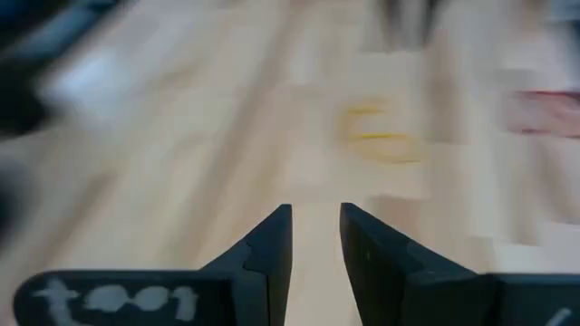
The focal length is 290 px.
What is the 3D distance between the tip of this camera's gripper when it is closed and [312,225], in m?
0.162

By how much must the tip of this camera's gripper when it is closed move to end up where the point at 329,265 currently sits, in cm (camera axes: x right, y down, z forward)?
(2.1, 6.4, 13.5)

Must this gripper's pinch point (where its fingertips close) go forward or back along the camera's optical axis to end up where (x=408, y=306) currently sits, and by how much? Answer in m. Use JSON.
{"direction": "back", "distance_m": 0.051}

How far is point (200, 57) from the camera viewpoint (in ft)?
1.461

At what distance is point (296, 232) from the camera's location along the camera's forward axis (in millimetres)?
265

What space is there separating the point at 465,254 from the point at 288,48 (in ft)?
1.142

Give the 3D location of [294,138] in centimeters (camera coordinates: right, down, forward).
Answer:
(0.2, -3.1, 33.1)

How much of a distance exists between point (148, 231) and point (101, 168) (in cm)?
11.4

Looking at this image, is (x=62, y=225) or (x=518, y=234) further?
(x=62, y=225)

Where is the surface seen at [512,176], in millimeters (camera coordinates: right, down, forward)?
(208, 10, 275)

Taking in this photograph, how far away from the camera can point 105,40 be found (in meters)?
0.504

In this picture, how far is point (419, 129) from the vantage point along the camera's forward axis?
31.9cm

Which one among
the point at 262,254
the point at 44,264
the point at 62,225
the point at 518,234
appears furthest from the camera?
the point at 62,225

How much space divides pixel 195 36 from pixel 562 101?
0.507 metres

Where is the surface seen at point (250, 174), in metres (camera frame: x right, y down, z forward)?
(-0.043, 0.009, 0.308)

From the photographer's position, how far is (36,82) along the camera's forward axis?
0.338 metres

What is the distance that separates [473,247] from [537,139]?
0.487 ft

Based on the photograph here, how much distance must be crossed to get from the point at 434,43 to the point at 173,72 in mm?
375

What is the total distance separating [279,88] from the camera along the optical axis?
38.3cm

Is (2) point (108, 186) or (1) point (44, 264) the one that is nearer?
(1) point (44, 264)

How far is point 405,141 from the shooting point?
31.2 cm

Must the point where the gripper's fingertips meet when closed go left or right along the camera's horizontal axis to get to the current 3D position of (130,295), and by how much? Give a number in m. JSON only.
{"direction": "left", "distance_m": 0.029}

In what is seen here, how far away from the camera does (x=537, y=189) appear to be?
264 mm

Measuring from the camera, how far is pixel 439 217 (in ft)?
0.848

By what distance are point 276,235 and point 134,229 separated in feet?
0.849

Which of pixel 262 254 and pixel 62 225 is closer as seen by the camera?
pixel 262 254

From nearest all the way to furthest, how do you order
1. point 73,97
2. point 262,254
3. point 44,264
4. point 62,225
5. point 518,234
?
1. point 262,254
2. point 518,234
3. point 44,264
4. point 62,225
5. point 73,97
